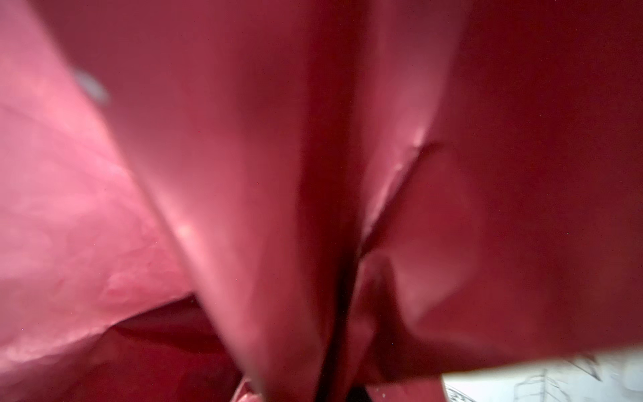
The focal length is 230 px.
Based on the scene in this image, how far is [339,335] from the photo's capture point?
7.6cm

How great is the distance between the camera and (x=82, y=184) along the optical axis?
65mm

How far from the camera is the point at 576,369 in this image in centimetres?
19.7

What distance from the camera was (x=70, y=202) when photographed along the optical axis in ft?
0.211

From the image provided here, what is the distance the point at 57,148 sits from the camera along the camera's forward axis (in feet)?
0.199

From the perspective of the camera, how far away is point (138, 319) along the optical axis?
0.074 meters

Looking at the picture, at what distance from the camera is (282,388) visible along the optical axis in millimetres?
66

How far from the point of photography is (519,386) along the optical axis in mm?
209

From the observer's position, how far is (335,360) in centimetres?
6.7

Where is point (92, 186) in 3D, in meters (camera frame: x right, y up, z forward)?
(-0.065, 0.003, 0.066)
